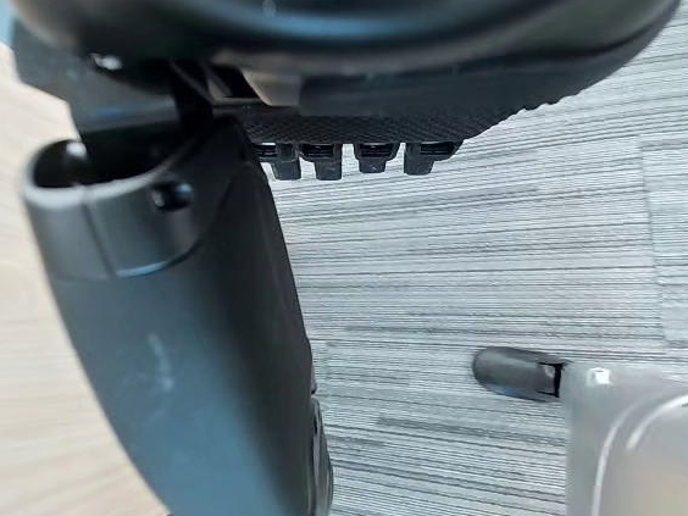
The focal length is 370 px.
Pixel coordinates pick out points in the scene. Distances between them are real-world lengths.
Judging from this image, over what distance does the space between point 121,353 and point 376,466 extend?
627 millimetres

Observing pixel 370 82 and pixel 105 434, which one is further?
pixel 105 434

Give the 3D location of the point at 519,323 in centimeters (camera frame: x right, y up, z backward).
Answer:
(26.8, -10.0, -55.5)

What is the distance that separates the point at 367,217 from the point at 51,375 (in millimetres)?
493

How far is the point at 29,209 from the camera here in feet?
0.153

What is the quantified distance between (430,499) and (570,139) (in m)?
0.606

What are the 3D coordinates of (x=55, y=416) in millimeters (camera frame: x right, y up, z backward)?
(-256, -141, -334)

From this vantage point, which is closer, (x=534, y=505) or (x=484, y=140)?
(x=534, y=505)

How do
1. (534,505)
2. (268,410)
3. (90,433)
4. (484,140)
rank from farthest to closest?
(484,140) > (534,505) > (90,433) > (268,410)

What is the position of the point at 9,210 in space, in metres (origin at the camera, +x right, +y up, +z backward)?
(-0.274, 0.039, -0.307)

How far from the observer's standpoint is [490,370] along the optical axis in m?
0.544

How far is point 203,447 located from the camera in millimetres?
62

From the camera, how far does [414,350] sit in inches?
23.73

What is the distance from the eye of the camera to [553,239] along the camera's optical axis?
1.842 feet

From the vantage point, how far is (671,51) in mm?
558

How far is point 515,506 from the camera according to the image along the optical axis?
51.3 centimetres

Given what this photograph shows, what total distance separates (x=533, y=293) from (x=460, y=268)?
115mm

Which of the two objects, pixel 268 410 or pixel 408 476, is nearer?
pixel 268 410

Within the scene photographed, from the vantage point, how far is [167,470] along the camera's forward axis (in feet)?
0.208

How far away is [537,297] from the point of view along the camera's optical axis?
0.554 m

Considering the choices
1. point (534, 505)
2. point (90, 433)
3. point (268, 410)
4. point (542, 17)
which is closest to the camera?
point (542, 17)

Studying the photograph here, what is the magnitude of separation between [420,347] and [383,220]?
0.232 meters

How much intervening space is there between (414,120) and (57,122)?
402 mm
